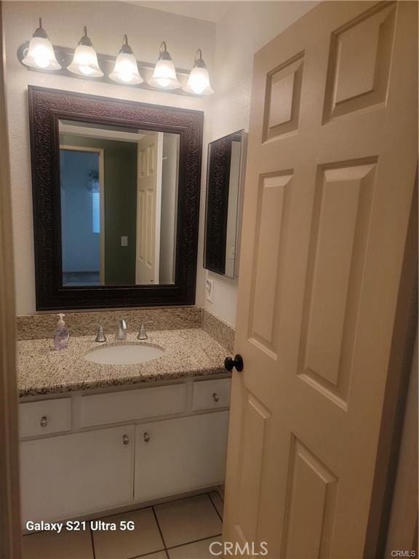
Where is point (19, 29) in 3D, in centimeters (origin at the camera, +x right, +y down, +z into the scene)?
(-83, -109, 156)

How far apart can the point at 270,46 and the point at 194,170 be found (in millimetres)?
874

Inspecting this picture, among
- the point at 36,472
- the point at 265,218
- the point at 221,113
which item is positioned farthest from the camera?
the point at 221,113

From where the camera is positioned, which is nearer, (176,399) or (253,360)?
(253,360)

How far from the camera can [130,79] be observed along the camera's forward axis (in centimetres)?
170

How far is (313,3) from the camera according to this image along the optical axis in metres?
1.13

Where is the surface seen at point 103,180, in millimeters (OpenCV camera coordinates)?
(-526, -490, 1787)

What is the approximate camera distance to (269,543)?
3.86 feet

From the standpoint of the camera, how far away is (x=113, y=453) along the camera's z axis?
5.19ft

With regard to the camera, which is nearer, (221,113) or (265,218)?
(265,218)

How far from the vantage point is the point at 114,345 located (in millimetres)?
1844

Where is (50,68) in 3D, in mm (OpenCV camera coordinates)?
(-700, -931, 1583)

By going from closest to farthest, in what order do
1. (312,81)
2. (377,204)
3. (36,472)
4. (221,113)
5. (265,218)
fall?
(377,204)
(312,81)
(265,218)
(36,472)
(221,113)

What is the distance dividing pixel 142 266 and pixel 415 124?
1497 millimetres

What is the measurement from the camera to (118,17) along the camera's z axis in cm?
170

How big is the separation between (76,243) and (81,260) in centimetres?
9

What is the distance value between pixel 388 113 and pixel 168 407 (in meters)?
1.41

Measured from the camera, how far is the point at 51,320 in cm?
181

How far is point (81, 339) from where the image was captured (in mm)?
1855

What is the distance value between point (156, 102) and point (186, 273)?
90 cm

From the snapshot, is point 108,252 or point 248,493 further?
point 108,252

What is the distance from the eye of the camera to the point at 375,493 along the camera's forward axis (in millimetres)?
779

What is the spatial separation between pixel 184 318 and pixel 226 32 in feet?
4.87
